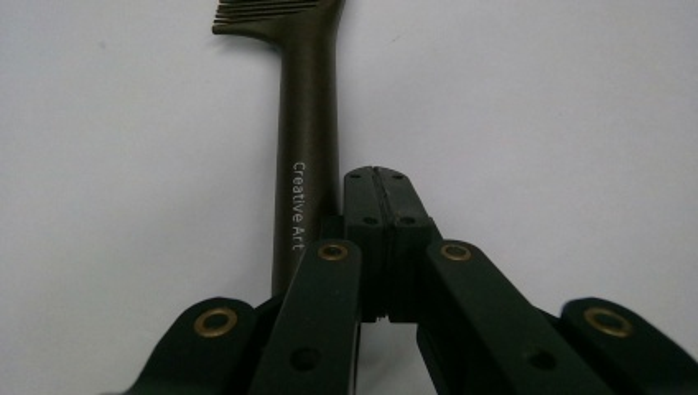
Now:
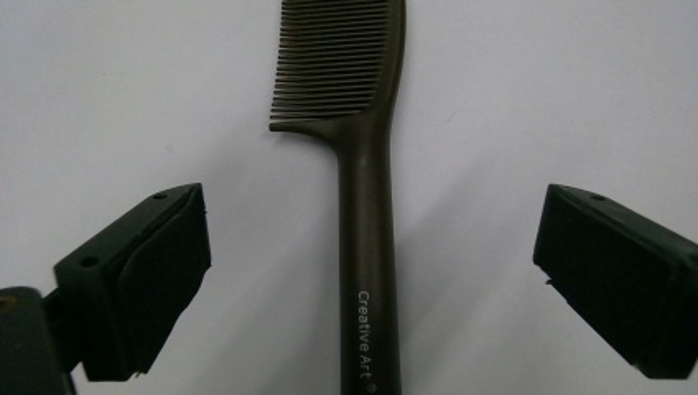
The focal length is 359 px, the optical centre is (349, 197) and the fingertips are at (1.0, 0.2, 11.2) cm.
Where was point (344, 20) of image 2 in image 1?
out of view
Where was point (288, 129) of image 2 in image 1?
[232, 31]
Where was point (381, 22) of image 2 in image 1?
out of view
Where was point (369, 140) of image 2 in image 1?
[313, 37]
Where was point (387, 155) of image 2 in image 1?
[332, 56]
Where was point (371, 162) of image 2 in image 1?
[314, 55]
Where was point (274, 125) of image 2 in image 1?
[217, 28]
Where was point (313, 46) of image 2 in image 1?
out of view
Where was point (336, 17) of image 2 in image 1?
out of view
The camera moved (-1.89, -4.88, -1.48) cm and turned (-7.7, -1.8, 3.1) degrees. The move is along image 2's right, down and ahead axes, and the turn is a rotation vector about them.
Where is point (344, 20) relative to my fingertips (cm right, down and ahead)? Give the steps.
Match in image 1: out of view, so can't triangulate
Estimated depth ≈ 14.2 cm
Right of the camera = (x - centre x) * depth / focal length = (344 - 349) * 14.2 / 359 = -0.2 cm
Down from the camera = (y - centre y) * depth / focal length = (20 - 197) * 14.2 / 359 = -7.0 cm
Offset = (right, down, depth) - fingertips = (-0.2, -7.0, 14.2) - (1.0, 0.2, 11.2) = (-1.2, -7.2, 3.0) cm
Would the fingertips close on that exact spot? no
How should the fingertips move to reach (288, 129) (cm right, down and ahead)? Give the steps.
Match in image 1: (232, 31)
Lens distortion: small
Without the rotation = (232, 31) rotated by (7.7, 1.8, -3.1) degrees = (225, -23)
Disparity in y = -23 - 129 = -152 px
Pixels from centre = -23 - 197 = -220 px
Depth = (focal length * move down - pixels from centre * move ahead) / disparity = (359 * (-4.88) - (-220) * (-1.48)) / (-152) = (-1751.92 - 325.6) / (-152) = -2077.52 / (-152) = 13.7 cm
Right of the camera = (x - centre x) * depth / focal length = (288 - 349) * 13.7 / 359 = -2.3 cm
Down from the camera = (y - centre y) * depth / focal length = (129 - 197) * 13.7 / 359 = -2.6 cm
Offset = (right, down, depth) - fingertips = (-2.3, -2.6, 13.7) - (1.0, 0.2, 11.2) = (-3.3, -2.8, 2.5) cm
Would the fingertips close on that exact spot? no
